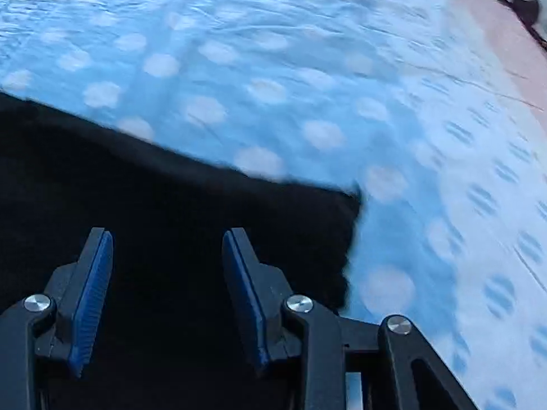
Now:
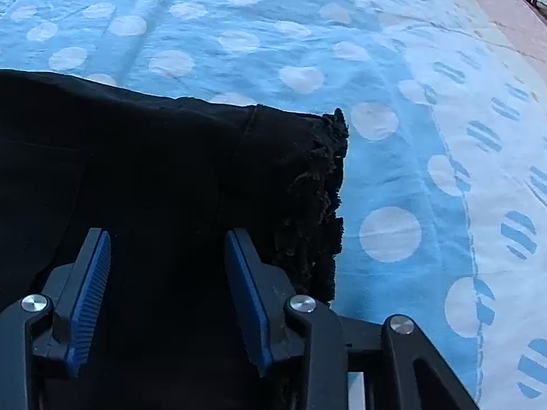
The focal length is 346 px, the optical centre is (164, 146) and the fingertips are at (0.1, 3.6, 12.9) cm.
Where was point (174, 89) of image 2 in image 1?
[205, 139]
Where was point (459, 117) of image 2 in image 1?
[462, 181]
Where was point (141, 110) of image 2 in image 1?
[188, 180]
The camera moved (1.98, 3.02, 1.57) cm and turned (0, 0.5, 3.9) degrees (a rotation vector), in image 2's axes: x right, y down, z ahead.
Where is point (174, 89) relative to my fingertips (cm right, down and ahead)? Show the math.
Same point in image 1: (205, 139)
Lens distortion: small
With the camera's turn undone = (205, 139) rotated by (0, -0.5, -3.9) degrees = (201, 136)
Disparity in y = 136 − 89 = 47 px
Pixels from centre = 136 − 146 = -10 px
Depth = (focal length × move down − pixels from centre × move ahead) ÷ disparity = (346 × 3.02 − (-10) × 1.57) ÷ 47 = (1044.92 − (-15.7)) ÷ 47 = 1060.62 ÷ 47 = 22.6 cm
Right of the camera = (x − centre x) × depth ÷ focal length = (174 − 164) × 22.6 ÷ 346 = 0.7 cm
Down from the camera = (y − centre y) × depth ÷ focal length = (89 − 146) × 22.6 ÷ 346 = -3.7 cm
From the fingertips = (right, down, depth) − fingertips = (0.7, -3.7, 22.6) − (0.1, 3.6, 12.9) = (0.6, -7.3, 9.7) cm
Between the fingers? no
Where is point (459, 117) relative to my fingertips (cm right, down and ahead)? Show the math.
Same point in image 1: (462, 181)
Lens distortion: too large to triangulate
Depth ≈ 17.0 cm
Right of the camera ≈ 20.0 cm
Down from the camera ≈ -2.0 cm
From the fingertips = (right, down, depth) − fingertips = (20.0, -2.0, 17.0) − (0.1, 3.6, 12.9) = (19.9, -5.6, 4.1) cm
Between the fingers? no
